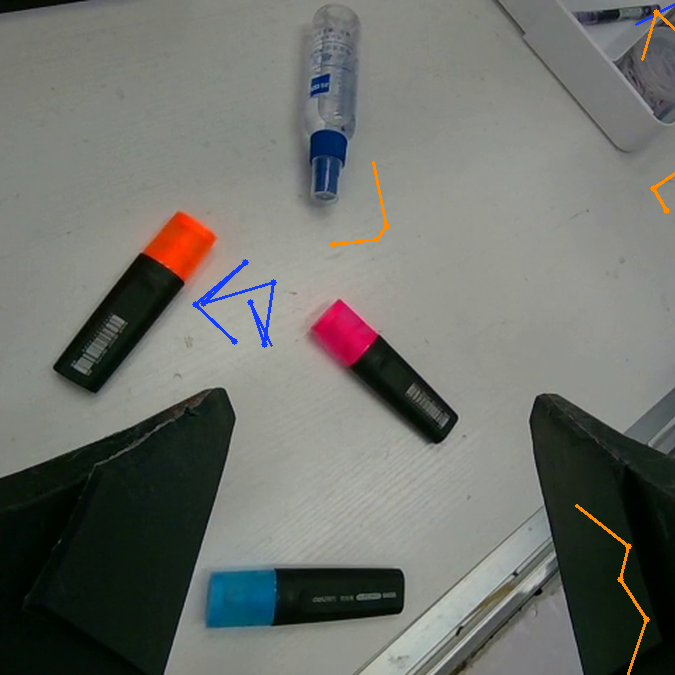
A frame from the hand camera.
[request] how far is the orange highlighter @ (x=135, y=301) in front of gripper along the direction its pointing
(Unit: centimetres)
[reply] about 11.3 cm
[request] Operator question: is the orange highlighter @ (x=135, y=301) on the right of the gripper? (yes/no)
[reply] no
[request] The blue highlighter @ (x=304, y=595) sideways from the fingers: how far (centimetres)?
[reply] left by 4.3 cm
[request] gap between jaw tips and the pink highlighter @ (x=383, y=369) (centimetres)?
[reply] about 17.6 cm
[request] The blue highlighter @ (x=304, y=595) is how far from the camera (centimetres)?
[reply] about 28.3 cm
